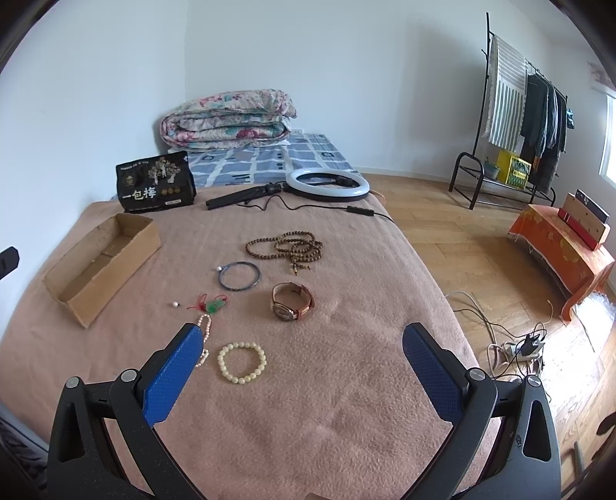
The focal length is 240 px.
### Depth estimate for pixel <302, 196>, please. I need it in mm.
631 millimeters

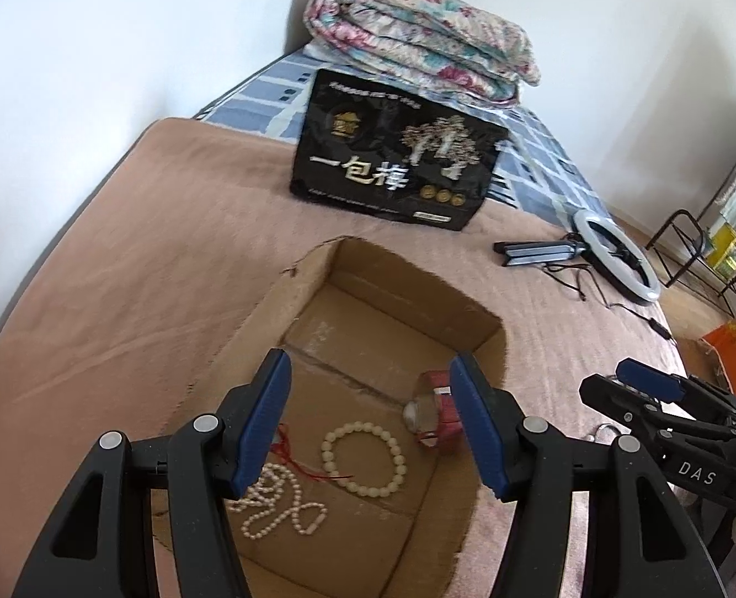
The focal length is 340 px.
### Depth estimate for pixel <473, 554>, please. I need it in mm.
199 millimeters

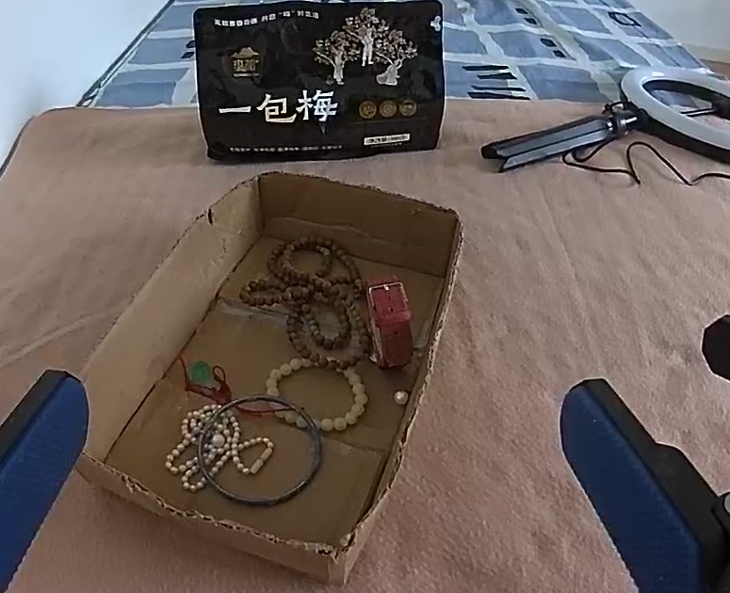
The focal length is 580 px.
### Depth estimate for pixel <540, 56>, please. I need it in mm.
807 millimeters

